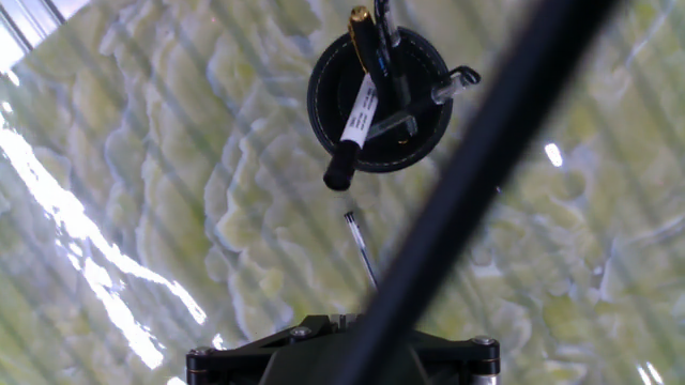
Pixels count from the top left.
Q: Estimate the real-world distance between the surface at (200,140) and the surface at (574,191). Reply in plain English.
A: About 30.2 centimeters apart.
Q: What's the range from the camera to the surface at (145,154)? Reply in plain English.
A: It's about 39.4 centimeters away.
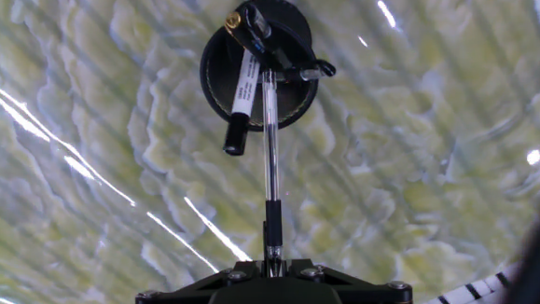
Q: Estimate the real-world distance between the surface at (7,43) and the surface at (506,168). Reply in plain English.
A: About 52.9 centimeters apart.
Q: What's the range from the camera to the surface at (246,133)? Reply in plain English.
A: It's about 32.4 centimeters away.
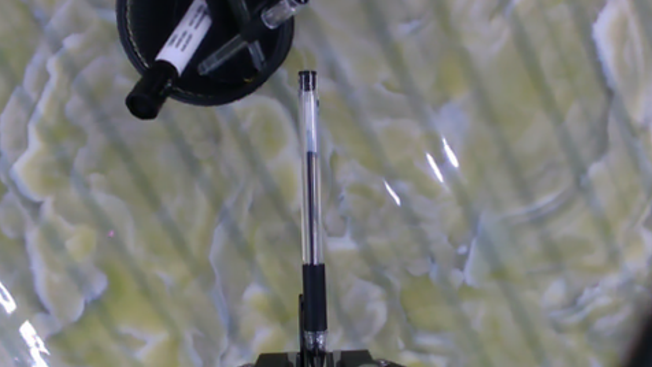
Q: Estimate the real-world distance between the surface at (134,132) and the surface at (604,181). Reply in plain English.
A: About 33.4 centimeters apart.
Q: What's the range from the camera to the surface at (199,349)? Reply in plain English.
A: It's about 47.4 centimeters away.
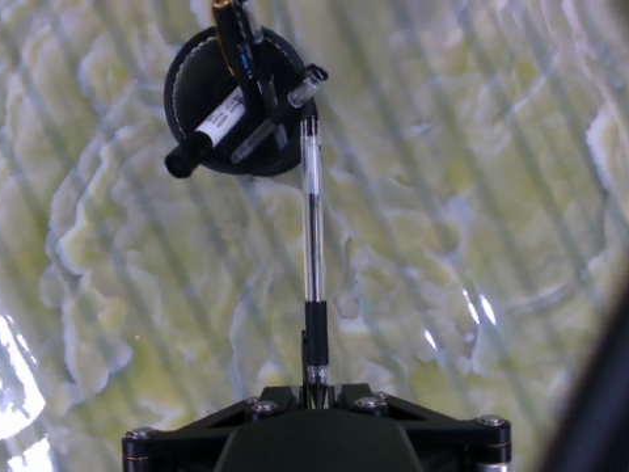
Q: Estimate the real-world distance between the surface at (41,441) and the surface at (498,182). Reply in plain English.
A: About 41.8 centimeters apart.
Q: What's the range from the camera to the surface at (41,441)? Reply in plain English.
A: It's about 48.4 centimeters away.
